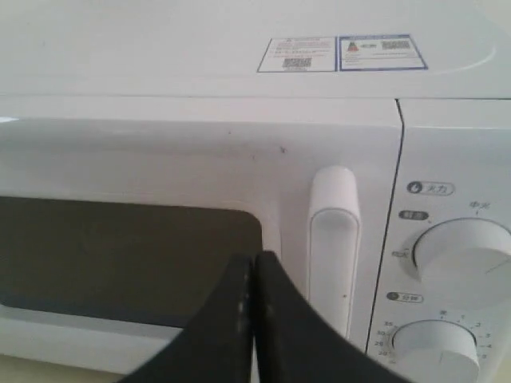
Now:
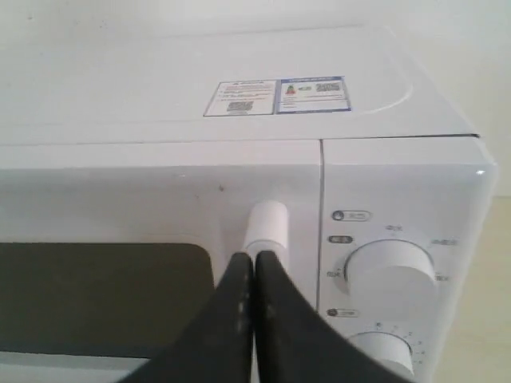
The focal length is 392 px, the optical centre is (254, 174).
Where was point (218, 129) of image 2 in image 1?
[274, 86]
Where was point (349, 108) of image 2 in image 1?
[424, 66]
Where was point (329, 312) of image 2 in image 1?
[389, 295]
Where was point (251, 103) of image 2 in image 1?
[309, 59]
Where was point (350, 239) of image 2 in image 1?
[426, 216]
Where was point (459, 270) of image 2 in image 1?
out of view
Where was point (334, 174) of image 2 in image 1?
[416, 138]
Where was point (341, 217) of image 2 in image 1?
[418, 189]
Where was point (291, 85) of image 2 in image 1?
[352, 42]
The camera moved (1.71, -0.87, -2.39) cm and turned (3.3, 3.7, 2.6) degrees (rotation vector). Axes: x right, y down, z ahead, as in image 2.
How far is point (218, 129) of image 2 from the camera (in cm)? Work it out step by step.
In image 1: (274, 86)
Lens distortion: small
With the camera's turn undone = (274, 86) rotated by (-3.3, -3.7, -2.6) degrees = (245, 109)
Shift in x = 245 - 218 = 27 px
Pixels from centre = 245 - 254 = -9 px
Depth = (focal length · move right - pixels from centre · move ahead) / shift = (392 · 1.71 - (-9) · (-2.39)) / 27 = (670.32 - 21.51) / 27 = 648.81 / 27 = 24.0 cm
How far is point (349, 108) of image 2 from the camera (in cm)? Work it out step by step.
In image 1: (424, 66)
Lens distortion: small
With the camera's turn undone = (424, 66) rotated by (-3.3, -3.7, -2.6) degrees = (388, 86)
Shift in x = 388 - 349 = 39 px
Pixels from centre = 388 - 254 = 134 px
Depth = (focal length · move right - pixels from centre · move ahead) / shift = (392 · 1.71 - 134 · (-2.39)) / 39 = (670.32 - (-320.26)) / 39 = 990.58 / 39 = 25.4 cm
